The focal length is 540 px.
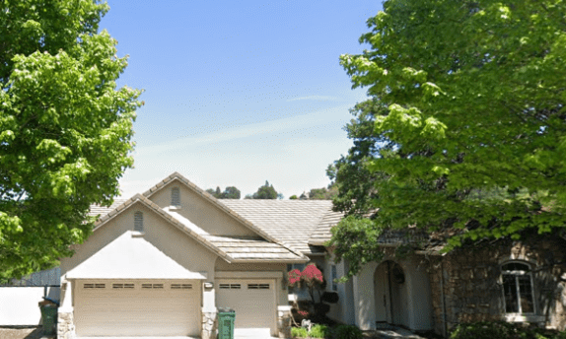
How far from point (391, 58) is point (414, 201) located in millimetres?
3143

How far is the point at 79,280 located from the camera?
18354mm

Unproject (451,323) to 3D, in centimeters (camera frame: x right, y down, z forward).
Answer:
(612, 570, 2051)

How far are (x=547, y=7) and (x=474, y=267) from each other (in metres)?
11.1

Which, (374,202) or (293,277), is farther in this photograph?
(293,277)

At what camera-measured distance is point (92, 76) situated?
910 centimetres

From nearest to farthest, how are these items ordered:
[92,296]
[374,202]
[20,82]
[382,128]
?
[20,82] < [382,128] < [374,202] < [92,296]

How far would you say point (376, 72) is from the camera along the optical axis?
1140 centimetres

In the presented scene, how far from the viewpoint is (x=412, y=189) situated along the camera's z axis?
485 inches

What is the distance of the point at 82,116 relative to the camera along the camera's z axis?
9.15 m

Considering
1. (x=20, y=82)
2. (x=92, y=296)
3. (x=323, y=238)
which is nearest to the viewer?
(x=20, y=82)

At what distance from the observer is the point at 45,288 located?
23298 mm

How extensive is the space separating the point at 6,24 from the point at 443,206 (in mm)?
9694

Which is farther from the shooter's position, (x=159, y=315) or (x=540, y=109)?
(x=159, y=315)

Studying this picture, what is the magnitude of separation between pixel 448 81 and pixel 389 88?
1476mm

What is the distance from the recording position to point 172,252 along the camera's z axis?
1926 cm

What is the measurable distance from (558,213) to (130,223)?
13.5 meters

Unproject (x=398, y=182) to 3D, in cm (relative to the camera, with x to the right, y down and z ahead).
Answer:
(247, 29, 1195)

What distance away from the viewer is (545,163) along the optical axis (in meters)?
9.29

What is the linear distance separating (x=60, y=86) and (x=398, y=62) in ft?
22.4

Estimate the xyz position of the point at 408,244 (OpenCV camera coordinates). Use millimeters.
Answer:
(4527, 2764, 20207)

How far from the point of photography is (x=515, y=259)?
1987 centimetres

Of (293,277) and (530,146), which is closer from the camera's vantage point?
(530,146)
